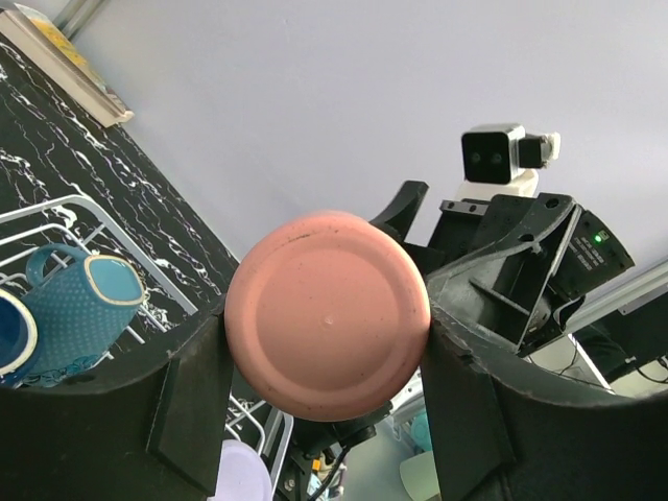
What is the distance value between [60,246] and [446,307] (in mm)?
333

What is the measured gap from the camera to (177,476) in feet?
0.274

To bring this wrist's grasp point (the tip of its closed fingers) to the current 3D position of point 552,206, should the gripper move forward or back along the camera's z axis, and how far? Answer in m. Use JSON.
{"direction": "forward", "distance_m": 0.109}

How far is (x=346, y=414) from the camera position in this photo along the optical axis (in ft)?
0.394

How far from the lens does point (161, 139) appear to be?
0.798 m

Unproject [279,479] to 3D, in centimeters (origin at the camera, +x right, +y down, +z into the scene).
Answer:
(-7.1, 28.3, 50.8)

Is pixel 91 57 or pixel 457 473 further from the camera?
pixel 91 57

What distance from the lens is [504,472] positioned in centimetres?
7.5

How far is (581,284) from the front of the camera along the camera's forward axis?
316 mm

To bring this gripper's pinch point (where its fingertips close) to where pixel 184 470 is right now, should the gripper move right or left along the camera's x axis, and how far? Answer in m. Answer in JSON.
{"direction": "left", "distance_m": 0.031}

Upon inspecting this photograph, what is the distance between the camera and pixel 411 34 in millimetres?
698

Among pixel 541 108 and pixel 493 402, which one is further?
pixel 541 108

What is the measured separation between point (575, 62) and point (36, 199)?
830 millimetres

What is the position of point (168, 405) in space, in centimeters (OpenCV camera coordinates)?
(-3.2, 2.9, 7.7)

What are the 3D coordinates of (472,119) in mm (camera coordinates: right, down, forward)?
(246, -243, 729)

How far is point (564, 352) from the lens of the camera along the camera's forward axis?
60.5cm

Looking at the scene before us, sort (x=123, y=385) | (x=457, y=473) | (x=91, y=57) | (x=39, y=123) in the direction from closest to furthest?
(x=123, y=385) → (x=457, y=473) → (x=39, y=123) → (x=91, y=57)

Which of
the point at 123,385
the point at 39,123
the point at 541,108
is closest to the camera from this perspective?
the point at 123,385

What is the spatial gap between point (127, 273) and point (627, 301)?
864 mm

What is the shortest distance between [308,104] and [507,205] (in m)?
0.551

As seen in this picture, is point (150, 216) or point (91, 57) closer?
point (150, 216)

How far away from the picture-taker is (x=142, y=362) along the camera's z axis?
0.271 ft

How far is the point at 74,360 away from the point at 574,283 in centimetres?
40.6

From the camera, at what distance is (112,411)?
57 millimetres

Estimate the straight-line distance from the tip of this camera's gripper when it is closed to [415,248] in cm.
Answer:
18.5

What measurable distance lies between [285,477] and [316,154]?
54.3 centimetres

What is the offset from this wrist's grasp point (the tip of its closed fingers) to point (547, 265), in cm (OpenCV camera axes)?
(13.2, -1.2, 9.8)
